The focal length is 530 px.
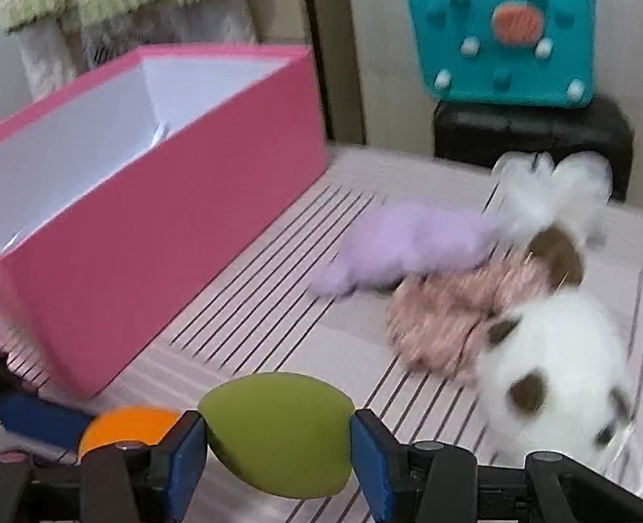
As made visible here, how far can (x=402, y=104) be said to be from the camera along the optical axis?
113.3 cm

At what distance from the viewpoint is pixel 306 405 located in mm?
143

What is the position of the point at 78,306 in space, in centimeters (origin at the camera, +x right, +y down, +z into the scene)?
(-12.9, 2.3, 26.6)

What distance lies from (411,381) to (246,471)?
0.518 feet

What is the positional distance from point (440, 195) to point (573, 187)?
121 mm

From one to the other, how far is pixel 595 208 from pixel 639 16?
0.76 m

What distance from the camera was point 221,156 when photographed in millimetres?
341

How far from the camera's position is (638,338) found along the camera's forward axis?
0.28m

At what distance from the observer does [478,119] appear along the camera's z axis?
0.86 m

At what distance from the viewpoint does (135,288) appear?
30.1 centimetres

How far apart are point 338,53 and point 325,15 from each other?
110 mm

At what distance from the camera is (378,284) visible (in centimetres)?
32.6

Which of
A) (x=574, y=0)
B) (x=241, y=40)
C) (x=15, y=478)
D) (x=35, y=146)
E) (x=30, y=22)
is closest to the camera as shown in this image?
(x=15, y=478)

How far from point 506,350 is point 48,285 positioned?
0.715 feet

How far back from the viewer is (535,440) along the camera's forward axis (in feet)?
0.65

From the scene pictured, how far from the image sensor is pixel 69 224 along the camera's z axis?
0.25 m

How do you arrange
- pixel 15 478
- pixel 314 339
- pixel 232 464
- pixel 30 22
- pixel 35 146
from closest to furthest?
pixel 15 478 < pixel 232 464 < pixel 314 339 < pixel 35 146 < pixel 30 22

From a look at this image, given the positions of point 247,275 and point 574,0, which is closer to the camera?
point 247,275

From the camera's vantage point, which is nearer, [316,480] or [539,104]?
[316,480]

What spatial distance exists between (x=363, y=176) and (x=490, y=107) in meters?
0.52

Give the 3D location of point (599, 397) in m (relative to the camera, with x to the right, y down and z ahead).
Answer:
(0.111, 0.051, 0.188)

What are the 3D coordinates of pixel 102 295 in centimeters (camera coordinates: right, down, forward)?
(-12.0, 1.8, 28.0)
